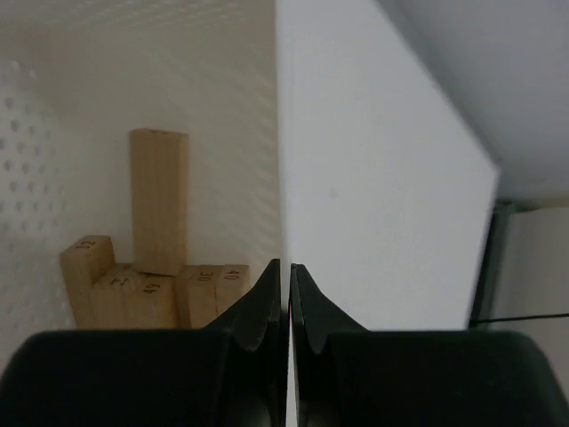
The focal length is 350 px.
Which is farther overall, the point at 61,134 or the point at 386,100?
the point at 386,100

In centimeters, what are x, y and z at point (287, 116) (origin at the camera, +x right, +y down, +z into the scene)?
(-0.3, -10.4, 36.2)

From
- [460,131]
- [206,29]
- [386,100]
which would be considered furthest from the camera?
[460,131]

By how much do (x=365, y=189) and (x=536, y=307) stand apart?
47.6 cm

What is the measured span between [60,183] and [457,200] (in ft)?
1.77

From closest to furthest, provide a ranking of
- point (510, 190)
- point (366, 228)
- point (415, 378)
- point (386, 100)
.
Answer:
point (415, 378) < point (366, 228) < point (386, 100) < point (510, 190)

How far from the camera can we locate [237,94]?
0.20 m

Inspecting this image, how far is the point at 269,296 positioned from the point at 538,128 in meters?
0.67

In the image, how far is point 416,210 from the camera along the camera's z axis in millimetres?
490

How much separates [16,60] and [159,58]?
0.08 meters

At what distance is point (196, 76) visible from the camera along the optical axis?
20.0 cm

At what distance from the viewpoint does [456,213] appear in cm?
55.8

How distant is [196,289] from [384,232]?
29.8 cm

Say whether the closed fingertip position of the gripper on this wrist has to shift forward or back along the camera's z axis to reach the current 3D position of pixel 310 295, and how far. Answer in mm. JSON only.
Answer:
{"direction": "back", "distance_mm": 49}

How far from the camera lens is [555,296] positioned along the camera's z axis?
2.098 ft

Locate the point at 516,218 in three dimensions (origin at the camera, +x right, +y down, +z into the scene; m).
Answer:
(0.502, 0.001, 0.772)

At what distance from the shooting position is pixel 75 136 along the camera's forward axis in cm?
20.8

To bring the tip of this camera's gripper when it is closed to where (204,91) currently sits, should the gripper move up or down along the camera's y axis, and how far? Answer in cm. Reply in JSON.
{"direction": "up", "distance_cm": 9.5}

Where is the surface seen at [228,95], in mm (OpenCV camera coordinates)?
(-36, -71, 203)

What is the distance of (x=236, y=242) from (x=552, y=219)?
2.490 feet

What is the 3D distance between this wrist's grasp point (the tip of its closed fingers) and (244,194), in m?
0.08

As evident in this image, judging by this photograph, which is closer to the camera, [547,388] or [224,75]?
[547,388]

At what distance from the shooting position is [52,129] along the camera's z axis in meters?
0.20

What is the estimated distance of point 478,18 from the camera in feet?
1.55

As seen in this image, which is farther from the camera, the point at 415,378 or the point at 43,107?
the point at 43,107

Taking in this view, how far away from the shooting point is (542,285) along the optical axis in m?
0.66

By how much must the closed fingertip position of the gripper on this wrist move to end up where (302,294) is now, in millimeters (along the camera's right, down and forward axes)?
(6, 0, -48)
